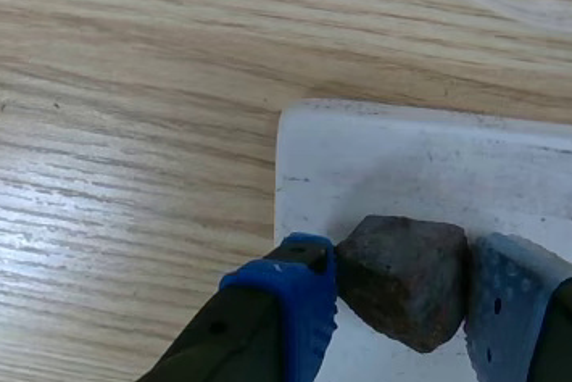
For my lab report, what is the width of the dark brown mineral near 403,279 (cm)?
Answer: 2.8 centimetres
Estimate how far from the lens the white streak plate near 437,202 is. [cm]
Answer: 11.7 centimetres
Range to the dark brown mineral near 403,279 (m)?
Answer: 0.127 metres
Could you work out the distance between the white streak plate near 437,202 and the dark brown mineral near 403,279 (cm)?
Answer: 1.8 centimetres
